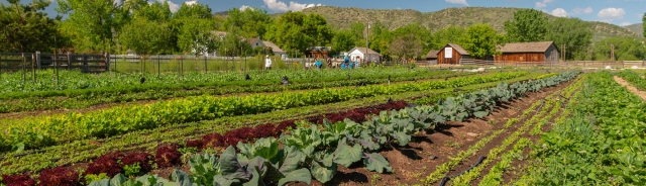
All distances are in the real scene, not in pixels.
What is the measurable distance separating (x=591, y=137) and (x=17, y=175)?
345 inches

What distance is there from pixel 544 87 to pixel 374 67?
80.8 ft

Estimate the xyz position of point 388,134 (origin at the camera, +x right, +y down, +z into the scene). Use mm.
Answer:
(1087, 699, 7270)

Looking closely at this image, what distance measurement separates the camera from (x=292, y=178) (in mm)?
4664

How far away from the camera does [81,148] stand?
767cm

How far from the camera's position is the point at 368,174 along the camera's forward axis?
20.0 feet

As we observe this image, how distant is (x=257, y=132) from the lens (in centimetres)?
843

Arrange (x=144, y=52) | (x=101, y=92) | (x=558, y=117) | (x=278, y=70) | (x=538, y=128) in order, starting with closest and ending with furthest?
1. (x=538, y=128)
2. (x=558, y=117)
3. (x=101, y=92)
4. (x=278, y=70)
5. (x=144, y=52)

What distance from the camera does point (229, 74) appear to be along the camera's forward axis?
25.9 meters

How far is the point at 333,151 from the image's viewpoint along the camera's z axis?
617cm

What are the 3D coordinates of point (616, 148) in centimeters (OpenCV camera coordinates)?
(471, 88, 700)

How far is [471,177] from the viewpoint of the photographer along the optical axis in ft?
20.9

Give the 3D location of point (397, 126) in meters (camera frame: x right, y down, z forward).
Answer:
(1.26, 0.58, 7.41)

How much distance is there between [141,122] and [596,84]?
2331cm

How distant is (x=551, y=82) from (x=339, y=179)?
2257cm

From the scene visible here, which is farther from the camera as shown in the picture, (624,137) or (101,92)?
(101,92)

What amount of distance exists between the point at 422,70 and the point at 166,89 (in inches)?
1125

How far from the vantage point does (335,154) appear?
5.65m

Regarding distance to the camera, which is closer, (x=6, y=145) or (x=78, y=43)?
(x=6, y=145)

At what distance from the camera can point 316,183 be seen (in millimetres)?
5543

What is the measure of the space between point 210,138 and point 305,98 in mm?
6670

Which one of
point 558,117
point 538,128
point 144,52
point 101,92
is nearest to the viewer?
point 538,128

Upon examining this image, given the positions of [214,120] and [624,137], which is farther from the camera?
[214,120]
